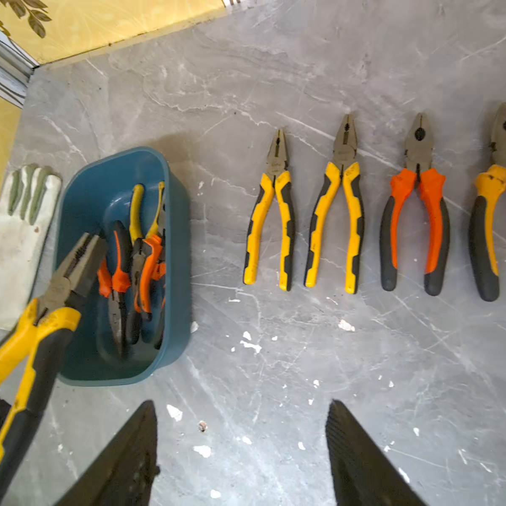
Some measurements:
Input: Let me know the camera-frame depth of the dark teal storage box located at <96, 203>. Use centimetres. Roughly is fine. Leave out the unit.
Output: 38
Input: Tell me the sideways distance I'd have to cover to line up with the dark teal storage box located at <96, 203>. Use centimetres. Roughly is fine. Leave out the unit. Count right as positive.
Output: -19
